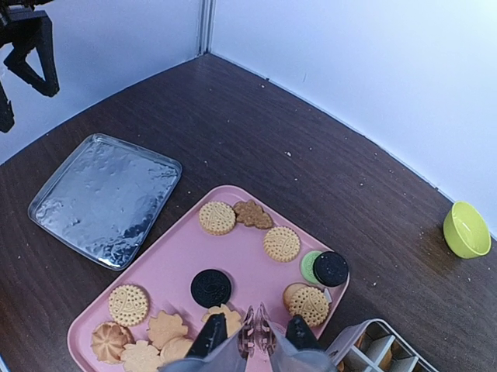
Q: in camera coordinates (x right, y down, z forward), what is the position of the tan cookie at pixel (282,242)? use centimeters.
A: 3.8, 7.4, 32.7
